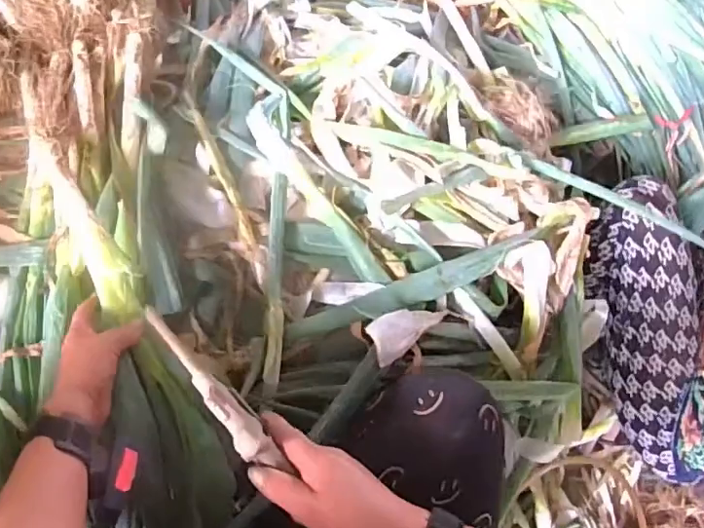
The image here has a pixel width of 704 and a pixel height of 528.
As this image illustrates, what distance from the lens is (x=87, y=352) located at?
1.533 feet

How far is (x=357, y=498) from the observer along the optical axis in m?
0.40

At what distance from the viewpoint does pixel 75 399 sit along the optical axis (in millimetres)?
432

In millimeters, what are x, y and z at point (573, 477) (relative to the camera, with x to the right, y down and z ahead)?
(483, 416, 1128)

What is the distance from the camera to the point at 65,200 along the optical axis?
0.58 meters

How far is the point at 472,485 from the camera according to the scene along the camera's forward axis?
470mm

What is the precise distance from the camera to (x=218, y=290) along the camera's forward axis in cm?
65.6

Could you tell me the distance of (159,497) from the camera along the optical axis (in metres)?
0.48

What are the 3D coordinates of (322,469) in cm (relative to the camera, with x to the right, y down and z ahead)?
(-1.7, 14.5, 41.2)

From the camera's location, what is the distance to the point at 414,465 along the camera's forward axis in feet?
1.54

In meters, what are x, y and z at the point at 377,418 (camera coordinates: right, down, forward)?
(0.026, 0.132, 0.510)

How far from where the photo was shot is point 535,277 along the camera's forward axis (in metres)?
0.68
